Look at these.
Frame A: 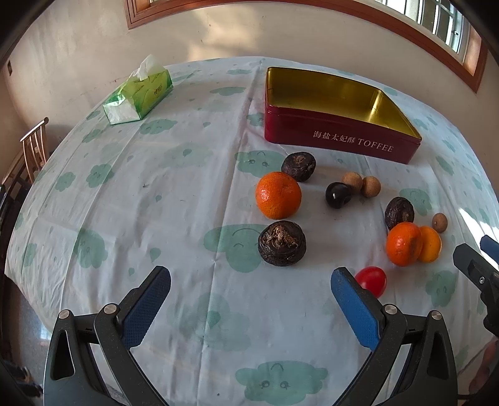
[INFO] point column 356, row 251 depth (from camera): 155 mm
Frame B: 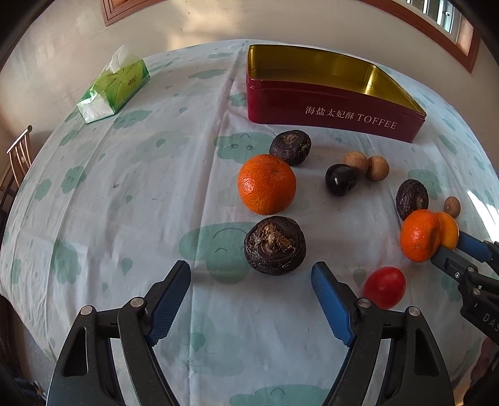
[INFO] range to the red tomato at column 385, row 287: 88 mm
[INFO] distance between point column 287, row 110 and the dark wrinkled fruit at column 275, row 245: 139 mm
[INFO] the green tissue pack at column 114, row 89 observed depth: 205 mm
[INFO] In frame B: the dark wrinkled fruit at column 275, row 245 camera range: 104 mm
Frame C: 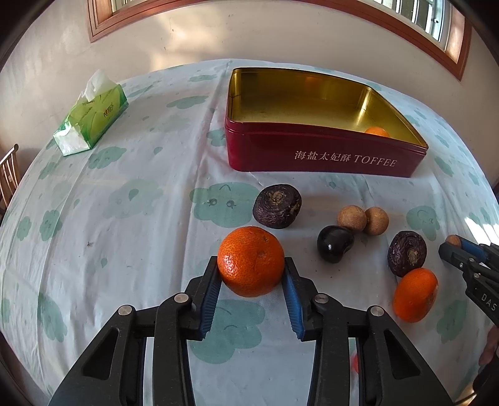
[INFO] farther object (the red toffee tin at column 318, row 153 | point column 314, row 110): Point column 314, row 110
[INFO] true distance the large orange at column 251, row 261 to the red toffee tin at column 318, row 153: 115 mm
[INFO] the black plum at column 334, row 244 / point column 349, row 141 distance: 93 mm
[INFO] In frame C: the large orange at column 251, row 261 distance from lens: 97 mm
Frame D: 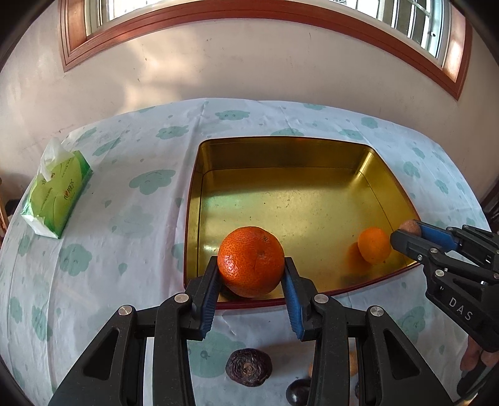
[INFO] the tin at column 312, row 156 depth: 242 mm
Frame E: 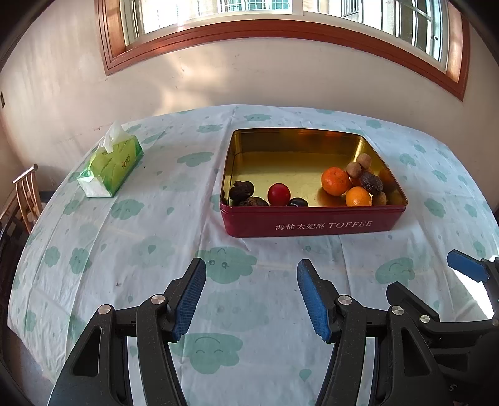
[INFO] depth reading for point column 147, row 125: 483 mm
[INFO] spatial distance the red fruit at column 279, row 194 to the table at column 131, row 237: 210 mm
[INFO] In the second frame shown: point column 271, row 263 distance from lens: 105 mm
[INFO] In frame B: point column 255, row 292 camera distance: 115 mm
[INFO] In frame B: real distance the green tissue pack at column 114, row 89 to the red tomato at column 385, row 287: 406 mm
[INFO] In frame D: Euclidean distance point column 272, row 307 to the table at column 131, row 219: 183 mm
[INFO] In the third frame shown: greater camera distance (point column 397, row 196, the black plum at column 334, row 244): Point column 397, row 196
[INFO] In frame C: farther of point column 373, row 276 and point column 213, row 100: Point column 213, row 100
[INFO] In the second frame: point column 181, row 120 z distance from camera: 200 mm
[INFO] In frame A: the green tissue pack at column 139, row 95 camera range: 251 mm
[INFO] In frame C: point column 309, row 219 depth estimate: 149 mm
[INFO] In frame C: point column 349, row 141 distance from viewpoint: 144 mm
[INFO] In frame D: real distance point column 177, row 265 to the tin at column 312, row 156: 210 mm
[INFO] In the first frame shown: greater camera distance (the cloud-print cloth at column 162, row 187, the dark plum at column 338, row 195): The cloud-print cloth
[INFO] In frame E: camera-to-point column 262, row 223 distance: 204 mm
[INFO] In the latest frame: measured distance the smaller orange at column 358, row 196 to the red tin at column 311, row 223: 82 mm
